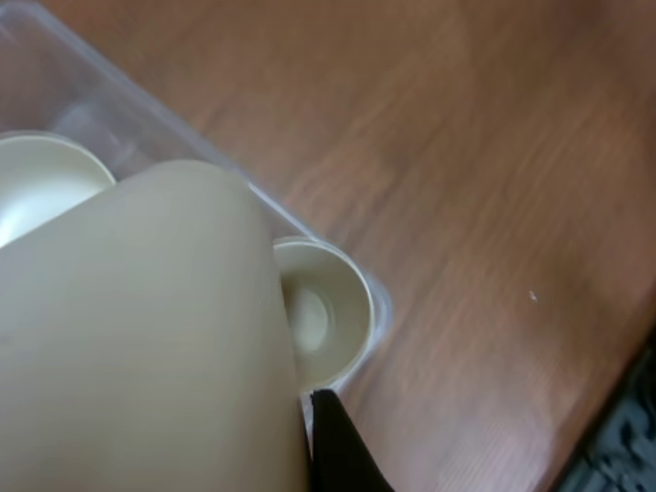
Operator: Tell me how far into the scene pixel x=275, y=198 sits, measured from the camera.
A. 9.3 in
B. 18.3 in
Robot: B
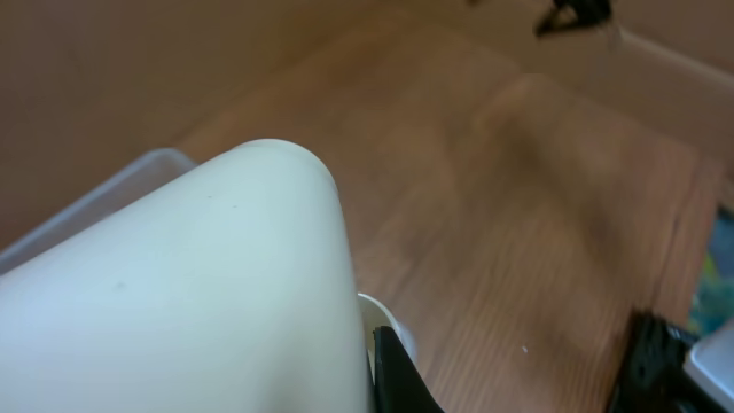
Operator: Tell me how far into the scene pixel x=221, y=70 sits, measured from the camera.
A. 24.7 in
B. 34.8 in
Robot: A
